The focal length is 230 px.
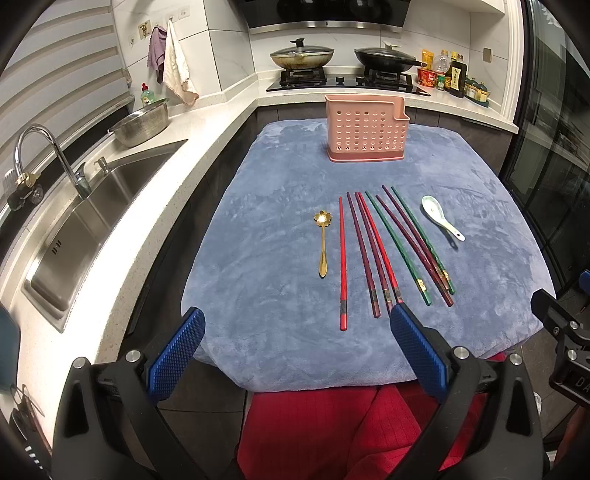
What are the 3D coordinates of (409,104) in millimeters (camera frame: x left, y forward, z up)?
(-466, 726, 555)

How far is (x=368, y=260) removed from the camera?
0.32 m

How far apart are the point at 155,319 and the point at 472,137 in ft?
4.39

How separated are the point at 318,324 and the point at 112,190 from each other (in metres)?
0.79

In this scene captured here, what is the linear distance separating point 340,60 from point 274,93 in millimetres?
650

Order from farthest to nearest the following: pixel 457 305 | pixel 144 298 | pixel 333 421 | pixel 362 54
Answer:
pixel 362 54 → pixel 144 298 → pixel 457 305 → pixel 333 421

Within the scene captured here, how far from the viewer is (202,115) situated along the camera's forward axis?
28.25 inches

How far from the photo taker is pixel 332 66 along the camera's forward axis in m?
1.07

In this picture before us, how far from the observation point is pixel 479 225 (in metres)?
0.33

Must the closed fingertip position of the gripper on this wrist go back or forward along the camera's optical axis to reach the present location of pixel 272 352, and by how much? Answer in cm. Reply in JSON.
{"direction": "forward", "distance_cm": 11.6}

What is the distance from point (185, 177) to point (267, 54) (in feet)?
3.98

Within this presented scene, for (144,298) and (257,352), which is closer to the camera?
(257,352)

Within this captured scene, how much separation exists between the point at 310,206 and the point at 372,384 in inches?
11.81

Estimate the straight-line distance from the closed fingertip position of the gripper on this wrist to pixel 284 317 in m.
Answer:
0.16

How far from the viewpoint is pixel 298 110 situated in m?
0.83

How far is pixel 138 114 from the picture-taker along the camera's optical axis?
26.20 inches

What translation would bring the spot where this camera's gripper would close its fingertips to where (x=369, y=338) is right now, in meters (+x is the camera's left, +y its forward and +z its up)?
(-0.089, 0.114, -0.084)

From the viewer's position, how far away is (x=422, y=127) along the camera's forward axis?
23.87 inches

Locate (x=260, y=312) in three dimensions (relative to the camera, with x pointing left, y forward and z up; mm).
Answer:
(47, 284, -95)

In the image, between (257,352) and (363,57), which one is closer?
(257,352)

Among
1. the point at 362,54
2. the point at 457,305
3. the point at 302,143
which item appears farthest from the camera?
the point at 362,54

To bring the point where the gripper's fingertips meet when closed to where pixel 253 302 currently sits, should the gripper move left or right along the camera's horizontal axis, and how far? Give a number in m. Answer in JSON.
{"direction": "left", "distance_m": 0.057}

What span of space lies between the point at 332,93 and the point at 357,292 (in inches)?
31.40

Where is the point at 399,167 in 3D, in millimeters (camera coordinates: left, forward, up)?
(-237, 460, 165)

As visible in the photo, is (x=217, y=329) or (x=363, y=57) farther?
(x=363, y=57)

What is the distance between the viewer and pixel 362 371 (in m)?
0.22

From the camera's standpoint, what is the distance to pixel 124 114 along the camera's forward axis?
745 mm
